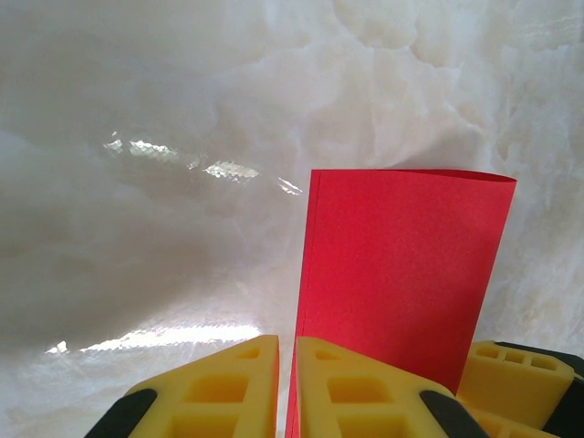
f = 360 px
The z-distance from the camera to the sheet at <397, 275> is 14.1 cm.
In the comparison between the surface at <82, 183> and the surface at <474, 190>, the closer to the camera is the surface at <82, 183>.
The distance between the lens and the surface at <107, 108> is 8.0 cm.
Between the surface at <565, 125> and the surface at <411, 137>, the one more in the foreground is the surface at <411, 137>.
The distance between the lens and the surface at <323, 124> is 11.2 cm.
